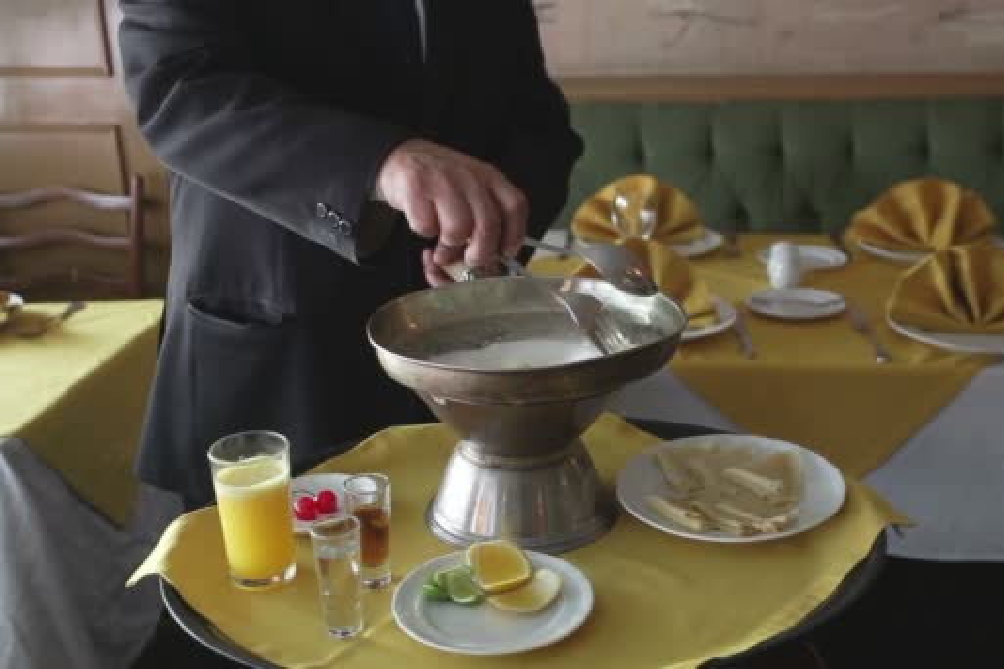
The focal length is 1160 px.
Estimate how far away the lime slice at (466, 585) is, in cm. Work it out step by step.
Edge pixels: (451, 568), (474, 604)
Real size ≈ 3.2 cm
Apparent size = √((474 − 451)² + (604 − 568)²) = 43 px
Distance from the camera = focal length × real size ÷ apparent size = 1160 × 3.2 ÷ 43 = 86.3 cm
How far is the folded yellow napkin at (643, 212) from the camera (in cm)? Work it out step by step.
Edge pixels: (573, 216), (701, 222)
Real size ≈ 24.4 cm
Apparent size = √((701 − 573)² + (222 − 216)²) = 128 px
Distance from the camera = focal length × real size ÷ apparent size = 1160 × 24.4 ÷ 128 = 221.1 cm
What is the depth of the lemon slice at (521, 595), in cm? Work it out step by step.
Edge pixels: (498, 609), (560, 576)
Real size ≈ 5.2 cm
Apparent size = √((560 − 498)² + (609 − 576)²) = 70 px
Distance from the camera = focal length × real size ÷ apparent size = 1160 × 5.2 ÷ 70 = 86.2 cm
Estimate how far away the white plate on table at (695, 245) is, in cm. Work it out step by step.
Edge pixels: (680, 255), (720, 232)
Real size ≈ 8.7 cm
Apparent size = √((720 − 680)² + (255 − 232)²) = 46 px
Distance from the camera = focal length × real size ÷ apparent size = 1160 × 8.7 ÷ 46 = 219.4 cm
